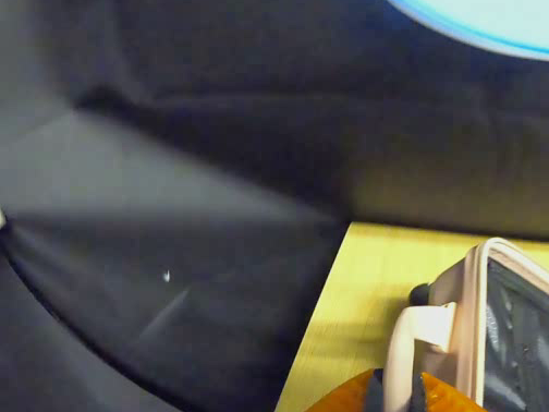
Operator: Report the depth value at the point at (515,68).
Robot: 19.9 cm
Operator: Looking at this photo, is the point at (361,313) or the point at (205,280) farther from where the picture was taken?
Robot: the point at (205,280)
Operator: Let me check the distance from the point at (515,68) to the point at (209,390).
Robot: 57.1 cm
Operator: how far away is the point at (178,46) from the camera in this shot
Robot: 28.4 cm
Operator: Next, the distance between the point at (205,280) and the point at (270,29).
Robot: 41.0 cm
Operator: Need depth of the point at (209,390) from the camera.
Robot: 45.5 cm
